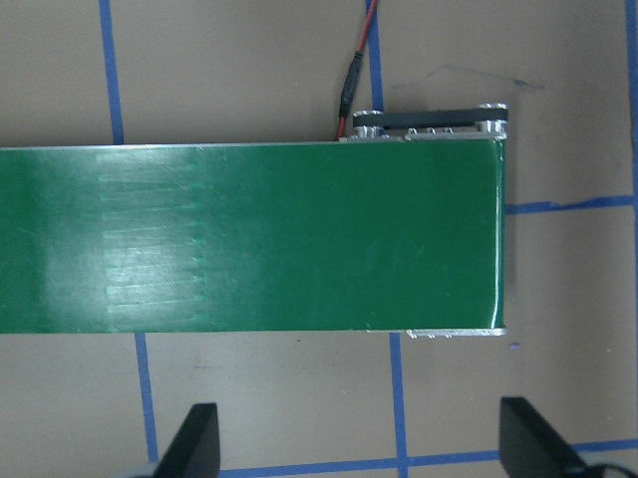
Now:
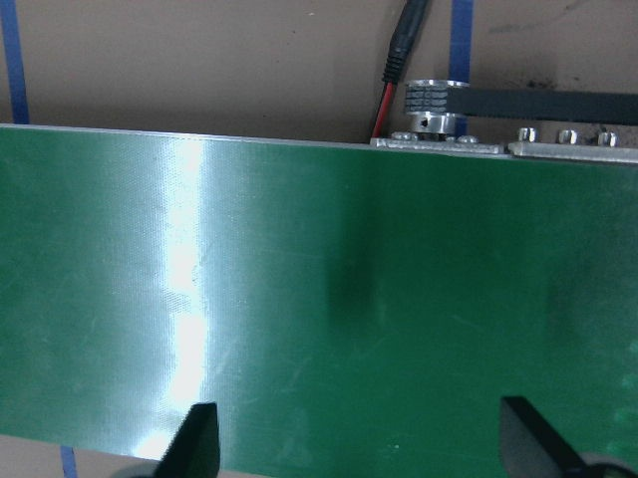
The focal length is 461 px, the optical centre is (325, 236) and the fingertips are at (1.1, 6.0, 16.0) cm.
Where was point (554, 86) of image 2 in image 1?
[427, 110]
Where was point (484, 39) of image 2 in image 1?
[389, 91]
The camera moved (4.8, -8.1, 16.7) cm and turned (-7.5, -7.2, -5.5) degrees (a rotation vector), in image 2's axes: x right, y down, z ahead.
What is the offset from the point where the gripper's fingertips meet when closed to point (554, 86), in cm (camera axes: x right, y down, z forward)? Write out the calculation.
Match in image 1: (427, 110)
Lens distortion: small
With the camera's turn undone = (427, 110) rotated by (7.5, 7.2, 5.5) degrees = (512, 50)
Disparity in x = 512 - 554 = -42 px
Pixels from centre = 512 - 325 = 187 px
Depth = (focal length * move right - pixels from centre * move ahead) / disparity = (461 * 4.8 - 187 * 16.7) / (-42) = (2212.8 - 3122.9) / (-42) = -910.1 / (-42) = 21.7 cm
Right of the camera = (x - centre x) * depth / focal length = (554 - 325) * 21.7 / 461 = 10.8 cm
Down from the camera = (y - centre y) * depth / focal length = (86 - 236) * 21.7 / 461 = -7.1 cm
From the fingertips = (right, down, depth) - fingertips = (10.8, -7.1, 21.7) - (1.1, 6.0, 16.0) = (9.7, -13.1, 5.7) cm
Between the fingers? no
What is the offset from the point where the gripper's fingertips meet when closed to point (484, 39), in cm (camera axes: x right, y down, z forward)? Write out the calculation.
Match in image 1: (389, 91)
Lens distortion: small, but there's too little parallax to triangulate reliably
Depth ~ 21.8 cm
Right of the camera = (x - centre x) * depth / focal length = (484 - 325) * 21.8 / 461 = 7.5 cm
Down from the camera = (y - centre y) * depth / focal length = (39 - 236) * 21.8 / 461 = -9.3 cm
From the fingertips = (right, down, depth) - fingertips = (7.5, -9.3, 21.8) - (1.1, 6.0, 16.0) = (6.4, -15.3, 5.8) cm
Between the fingers? no
